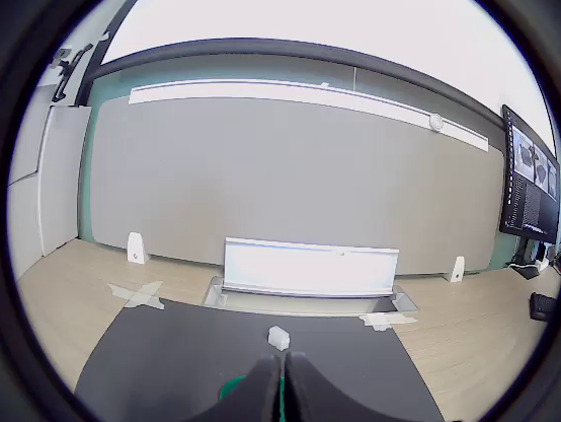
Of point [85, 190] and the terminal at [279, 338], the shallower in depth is the terminal at [279, 338].
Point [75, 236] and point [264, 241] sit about 525 mm from each other.
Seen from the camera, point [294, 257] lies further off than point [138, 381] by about 301 mm.
